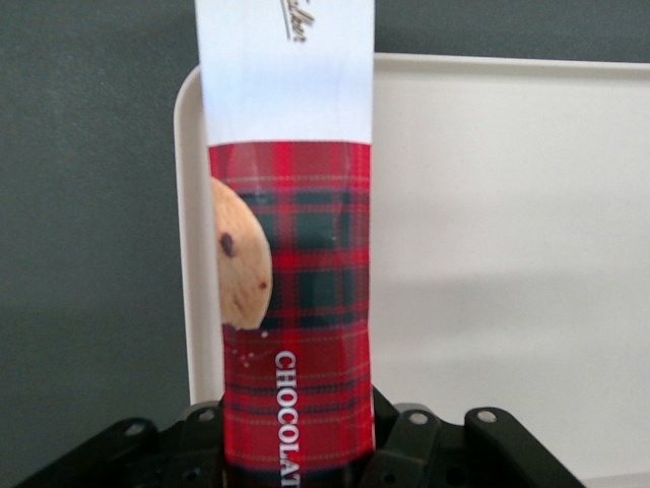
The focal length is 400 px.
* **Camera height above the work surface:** 8.5 inches
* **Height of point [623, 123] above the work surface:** 0.0 inches
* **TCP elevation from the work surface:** 2.3 inches
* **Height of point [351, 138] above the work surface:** 5.1 inches
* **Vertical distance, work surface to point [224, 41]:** 5.1 inches
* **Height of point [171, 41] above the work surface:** 0.0 inches
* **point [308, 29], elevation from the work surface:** 5.1 inches
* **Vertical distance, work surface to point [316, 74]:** 5.2 inches
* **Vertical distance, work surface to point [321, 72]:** 5.1 inches
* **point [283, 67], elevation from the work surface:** 5.2 inches
